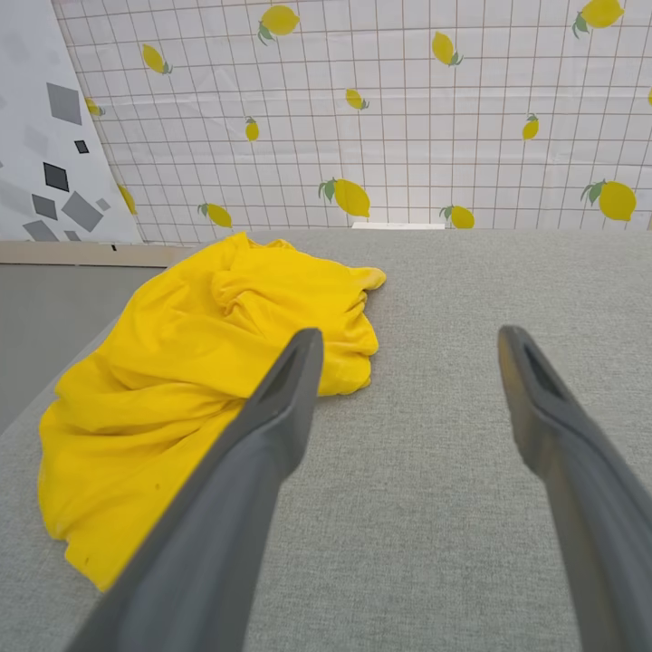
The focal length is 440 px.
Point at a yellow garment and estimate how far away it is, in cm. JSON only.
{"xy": [150, 397], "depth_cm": 25.0}
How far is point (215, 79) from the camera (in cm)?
88.2
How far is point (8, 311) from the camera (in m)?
1.039
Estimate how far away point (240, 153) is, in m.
0.967
